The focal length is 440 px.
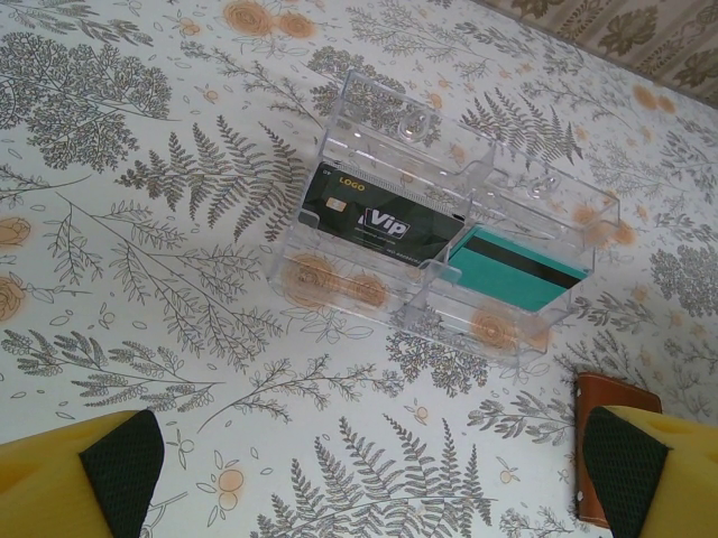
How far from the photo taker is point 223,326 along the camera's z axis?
10.47 inches

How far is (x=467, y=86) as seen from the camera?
43.7cm

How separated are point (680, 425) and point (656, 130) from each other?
0.591 meters

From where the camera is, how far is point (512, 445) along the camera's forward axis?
0.305 meters

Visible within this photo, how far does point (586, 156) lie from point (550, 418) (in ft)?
0.949

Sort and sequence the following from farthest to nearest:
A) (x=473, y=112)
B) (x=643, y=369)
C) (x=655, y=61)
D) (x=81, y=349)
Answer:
1. (x=655, y=61)
2. (x=473, y=112)
3. (x=643, y=369)
4. (x=81, y=349)

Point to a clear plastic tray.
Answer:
(443, 242)

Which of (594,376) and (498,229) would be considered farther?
(594,376)

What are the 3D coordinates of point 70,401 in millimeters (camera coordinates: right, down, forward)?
(-152, 68, 224)

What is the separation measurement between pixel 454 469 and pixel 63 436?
0.841 ft

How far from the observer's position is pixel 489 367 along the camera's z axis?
323 mm

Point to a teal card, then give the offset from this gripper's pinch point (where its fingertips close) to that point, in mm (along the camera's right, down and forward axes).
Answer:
(518, 274), offset (102, -31, 198)

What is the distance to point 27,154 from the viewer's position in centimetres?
26.2

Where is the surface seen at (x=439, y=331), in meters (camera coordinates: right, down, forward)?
(0.056, 0.045, 0.319)

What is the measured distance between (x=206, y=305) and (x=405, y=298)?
13.6 centimetres

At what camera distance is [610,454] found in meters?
0.085

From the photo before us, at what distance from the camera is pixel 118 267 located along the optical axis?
25.7cm

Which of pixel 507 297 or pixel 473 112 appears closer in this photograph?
pixel 507 297

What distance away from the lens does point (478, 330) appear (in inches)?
13.01
